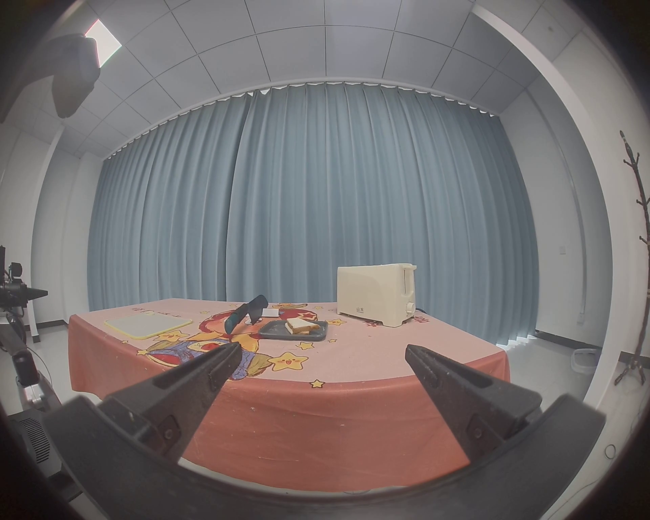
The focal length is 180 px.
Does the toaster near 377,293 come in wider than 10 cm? Yes
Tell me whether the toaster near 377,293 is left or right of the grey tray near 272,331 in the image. right
